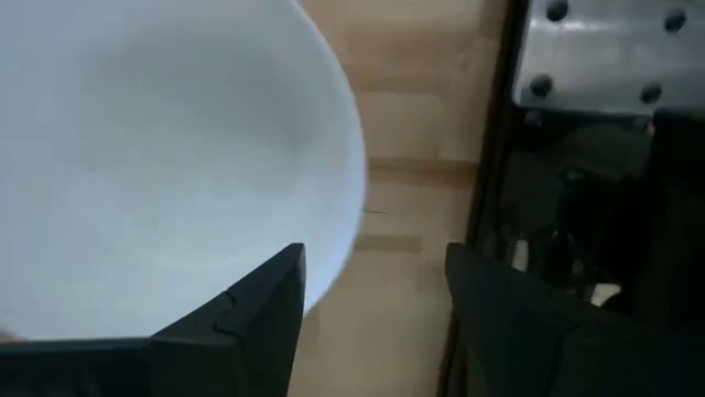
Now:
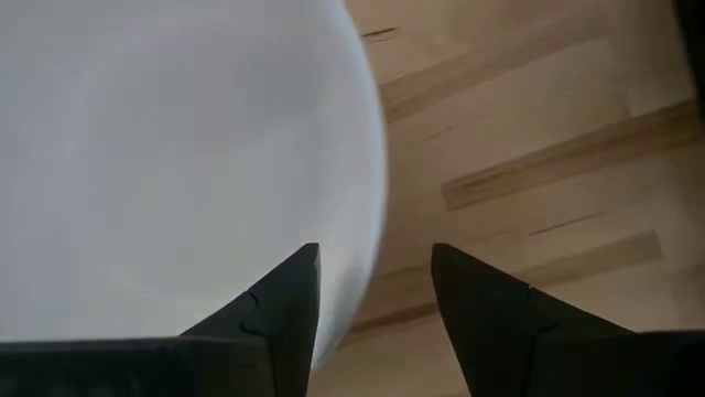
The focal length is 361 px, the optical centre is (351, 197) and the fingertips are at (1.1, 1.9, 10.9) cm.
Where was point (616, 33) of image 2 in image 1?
[450, 99]
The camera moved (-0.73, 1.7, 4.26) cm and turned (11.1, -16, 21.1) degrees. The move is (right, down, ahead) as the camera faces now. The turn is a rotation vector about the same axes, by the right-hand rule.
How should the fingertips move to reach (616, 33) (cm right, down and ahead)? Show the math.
Match in image 1: (450, 99)
Lens distortion: small
Corrected for the turn = (450, 99) rotated by (-11.1, 16, -21.1) degrees = (527, 114)
Parallax in x = 527 - 616 = -89 px
Pixels from centre = 527 - 351 = 176 px
Depth = (focal length * move right - pixels from centre * move ahead) / parallax = (361 * (-0.73) - 176 * 4.26) / (-89) = (-263.53 - 749.76) / (-89) = -1013.29 / (-89) = 11.4 cm
Right of the camera = (x - centre x) * depth / focal length = (616 - 351) * 11.4 / 361 = 8.4 cm
Down from the camera = (y - centre y) * depth / focal length = (33 - 197) * 11.4 / 361 = -5.2 cm
From the fingertips = (right, down, depth) - fingertips = (8.4, -5.2, 11.4) - (1.1, 1.9, 10.9) = (7.3, -7.1, 0.5) cm
If I closed now, would that point be between the fingertips? no
